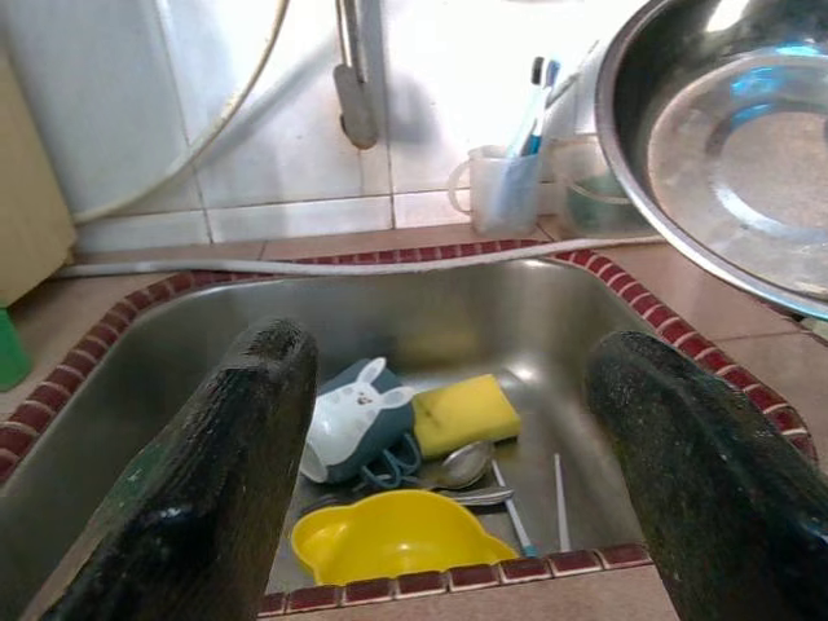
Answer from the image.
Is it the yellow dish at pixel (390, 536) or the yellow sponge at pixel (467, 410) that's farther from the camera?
Probably the yellow sponge.

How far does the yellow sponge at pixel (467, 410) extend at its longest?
Probably 97 mm.

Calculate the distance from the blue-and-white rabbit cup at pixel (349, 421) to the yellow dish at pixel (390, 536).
My estimate is 104 mm.

